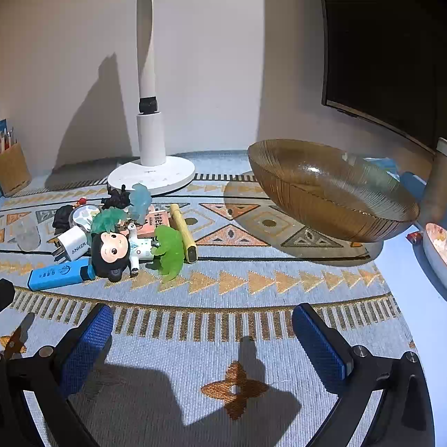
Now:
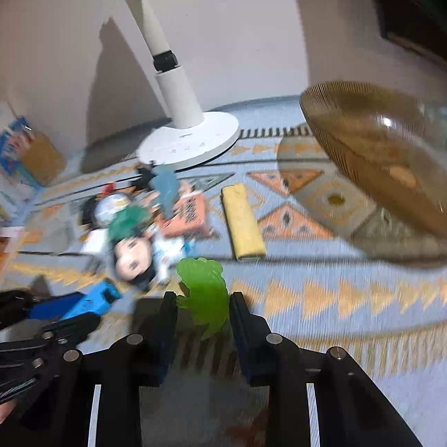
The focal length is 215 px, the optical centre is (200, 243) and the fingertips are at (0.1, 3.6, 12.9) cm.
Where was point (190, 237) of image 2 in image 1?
[157, 240]
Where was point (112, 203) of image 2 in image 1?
[86, 212]
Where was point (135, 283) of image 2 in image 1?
[111, 269]
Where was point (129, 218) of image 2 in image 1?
[111, 216]
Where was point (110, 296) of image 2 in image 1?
[87, 274]
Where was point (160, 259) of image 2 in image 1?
[134, 251]
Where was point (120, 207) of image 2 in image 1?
[93, 215]
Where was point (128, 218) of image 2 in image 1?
[111, 216]
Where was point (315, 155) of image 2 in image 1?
[254, 195]
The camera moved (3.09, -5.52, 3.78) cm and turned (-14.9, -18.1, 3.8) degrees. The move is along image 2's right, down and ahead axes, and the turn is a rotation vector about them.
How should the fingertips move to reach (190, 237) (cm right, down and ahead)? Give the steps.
Match in image 1: (157, 240)
Lens distortion: small
Corrected for the turn = (157, 240) rotated by (14.9, 18.1, -3.8) degrees = (224, 183)
Parallax in y = 183 - 237 = -54 px
Pixels from centre = 183 - 243 = -60 px
Depth = (focal length × move down - pixels from centre × move ahead) / parallax = (215 × (-5.52) - (-60) × 3.78) / (-54) = (-1186.8 - (-226.8)) / (-54) = -960 / (-54) = 17.8 cm
Right of the camera = (x - centre x) × depth / focal length = (190 - 200) × 17.8 / 215 = -0.8 cm
Down from the camera = (y - centre y) × depth / focal length = (237 - 243) × 17.8 / 215 = -0.5 cm
From the fingertips = (right, down, depth) - fingertips = (-0.8, -0.5, 17.8) - (0.1, 3.6, 12.9) = (-0.9, -4.1, 4.9) cm
Between the fingers? no
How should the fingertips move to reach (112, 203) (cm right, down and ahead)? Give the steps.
Match in image 1: (86, 212)
Lens distortion: too large to triangulate
Estimated depth ≈ 22.2 cm
Right of the camera ≈ -9.9 cm
Down from the camera ≈ -4.4 cm
From the fingertips = (right, down, depth) - fingertips = (-9.9, -4.4, 22.2) - (0.1, 3.6, 12.9) = (-10.0, -8.0, 9.3) cm
Between the fingers? no
